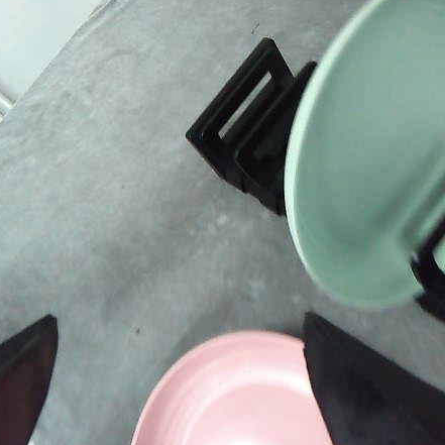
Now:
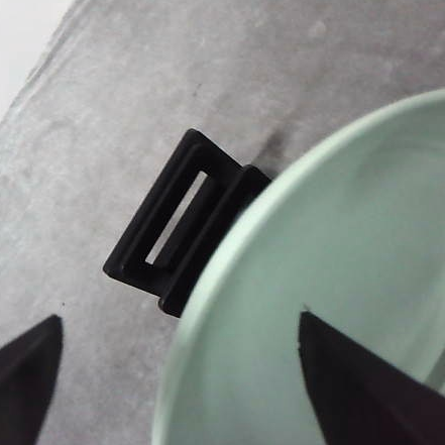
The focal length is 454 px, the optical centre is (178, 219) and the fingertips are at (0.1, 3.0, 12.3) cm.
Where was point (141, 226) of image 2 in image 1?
[219, 106]
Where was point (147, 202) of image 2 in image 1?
[223, 92]
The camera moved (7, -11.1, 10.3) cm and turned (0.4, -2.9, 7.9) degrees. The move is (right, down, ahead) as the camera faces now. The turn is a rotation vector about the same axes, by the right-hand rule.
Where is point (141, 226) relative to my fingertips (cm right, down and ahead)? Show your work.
In image 1: (219, 106)
Lens distortion: small
With the camera's turn undone = (219, 106) rotated by (-0.4, 2.9, -7.9) degrees = (226, 103)
Shift in y = 103 - 226 = -123 px
Pixels from centre = 103 - 219 = -116 px
Depth = (focal length * move down - pixels from centre * move ahead) / shift = (454 * (-11.1) - (-116) * 10.3) / (-123) = (-5039.4 - (-1194.8)) / (-123) = -3844.6 / (-123) = 31.3 cm
Right of the camera = (x - centre x) * depth / focal length = (141 - 178) * 31.3 / 454 = -2.6 cm
Down from the camera = (y - centre y) * depth / focal length = (226 - 219) * 31.3 / 454 = 0.5 cm
Offset = (right, down, depth) - fingertips = (-2.6, 0.5, 31.3) - (0.1, 3.0, 12.3) = (-2.7, -2.5, 19.0) cm
Would the fingertips close on that exact spot? no
